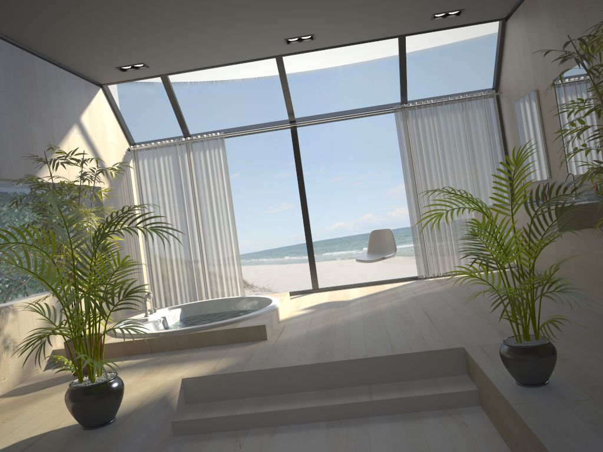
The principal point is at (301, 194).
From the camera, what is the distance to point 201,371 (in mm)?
3543

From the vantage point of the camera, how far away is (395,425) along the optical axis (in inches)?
114

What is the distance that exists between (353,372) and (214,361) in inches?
41.6

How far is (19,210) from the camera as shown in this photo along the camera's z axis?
426 centimetres

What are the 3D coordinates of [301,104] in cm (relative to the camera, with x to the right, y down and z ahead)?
(-1, -291, 1677)

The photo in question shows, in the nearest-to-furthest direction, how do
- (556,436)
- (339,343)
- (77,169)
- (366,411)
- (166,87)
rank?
(556,436) → (366,411) → (339,343) → (77,169) → (166,87)

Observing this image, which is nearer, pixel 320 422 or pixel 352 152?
pixel 320 422

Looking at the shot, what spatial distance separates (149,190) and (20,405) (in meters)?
3.46

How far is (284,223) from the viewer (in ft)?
54.4

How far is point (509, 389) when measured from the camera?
250 cm

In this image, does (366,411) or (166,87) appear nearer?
(366,411)

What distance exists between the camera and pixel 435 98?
630 centimetres

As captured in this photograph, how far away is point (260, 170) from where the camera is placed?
16587mm

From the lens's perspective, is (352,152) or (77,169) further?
(352,152)

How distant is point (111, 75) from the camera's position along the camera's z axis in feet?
18.7

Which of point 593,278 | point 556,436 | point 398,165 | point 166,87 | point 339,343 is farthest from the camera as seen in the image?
point 398,165

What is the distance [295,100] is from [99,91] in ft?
36.7

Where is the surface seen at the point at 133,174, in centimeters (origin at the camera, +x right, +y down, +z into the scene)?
(-211, -25, 654)

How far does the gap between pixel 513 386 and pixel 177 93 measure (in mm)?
14891

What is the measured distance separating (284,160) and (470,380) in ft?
45.3

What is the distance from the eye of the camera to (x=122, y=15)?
165 inches

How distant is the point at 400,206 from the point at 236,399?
13437 millimetres

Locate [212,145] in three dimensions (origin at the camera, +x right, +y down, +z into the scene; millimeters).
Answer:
(-1096, -608, 6449)
